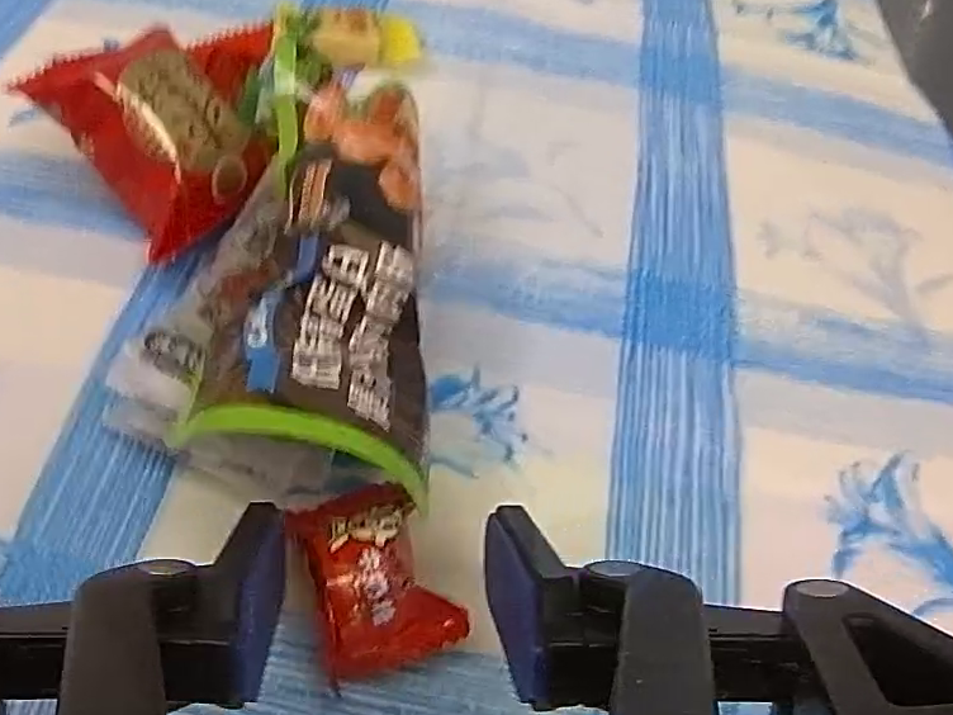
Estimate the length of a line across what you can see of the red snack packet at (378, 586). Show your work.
Actual size ≈ 3.2 cm
Edges: (348, 493), (404, 664)
Apparent size = sqrt((404 - 348)^2 + (664 - 493)^2) = 180 px
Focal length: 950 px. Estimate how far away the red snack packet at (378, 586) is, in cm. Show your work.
Depth = focal length * actual size / apparent size = 950 * 3.2 / 180 = 16.9 cm
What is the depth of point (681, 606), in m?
0.085
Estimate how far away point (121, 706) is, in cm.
6.8
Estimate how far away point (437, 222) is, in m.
0.248
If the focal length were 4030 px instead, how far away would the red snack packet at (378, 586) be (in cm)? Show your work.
Depth = focal length * actual size / apparent size = 4030 * 3.2 / 180 = 71.6 cm
